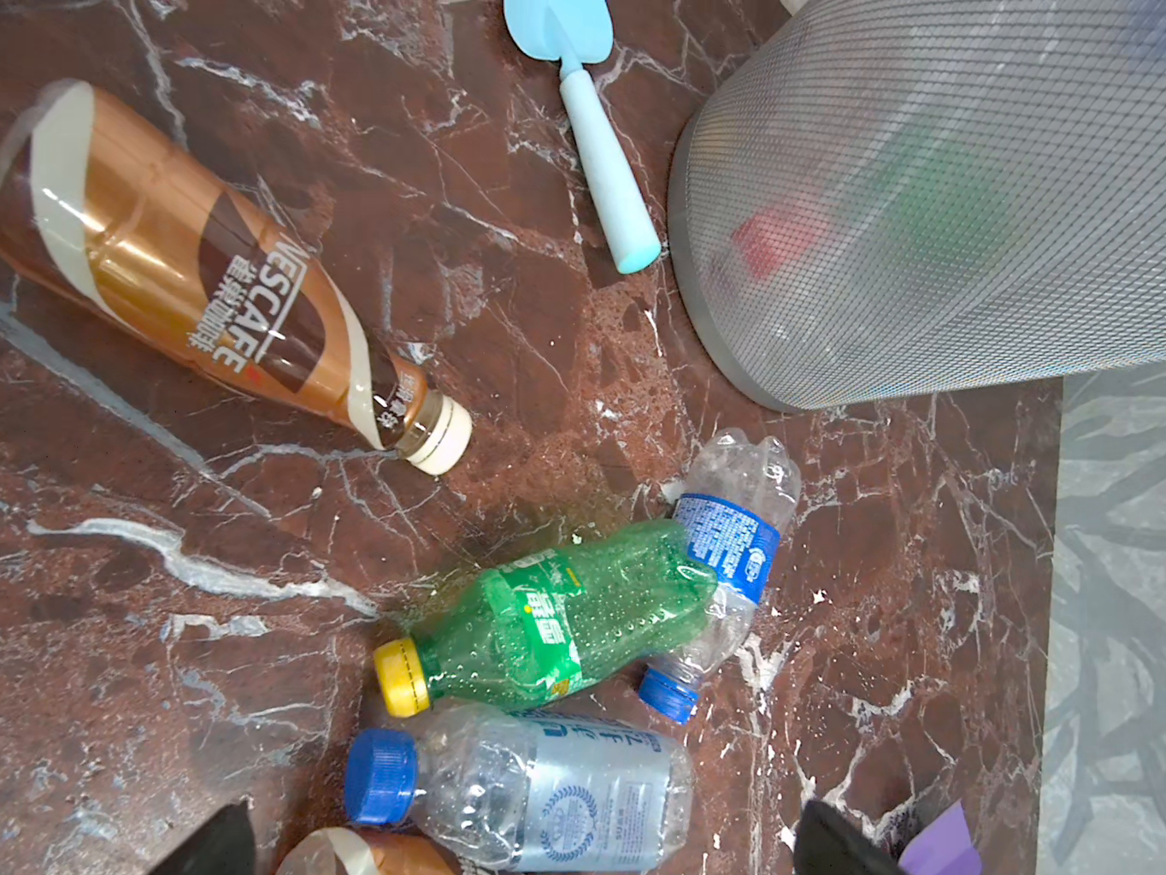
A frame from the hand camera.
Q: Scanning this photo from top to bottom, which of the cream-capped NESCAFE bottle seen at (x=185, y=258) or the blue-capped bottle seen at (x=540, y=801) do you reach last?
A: The blue-capped bottle
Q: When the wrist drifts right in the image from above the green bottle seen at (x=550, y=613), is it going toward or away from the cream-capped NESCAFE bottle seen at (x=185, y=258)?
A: Away from
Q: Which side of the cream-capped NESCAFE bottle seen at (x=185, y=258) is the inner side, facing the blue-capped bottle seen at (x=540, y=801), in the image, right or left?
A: Right
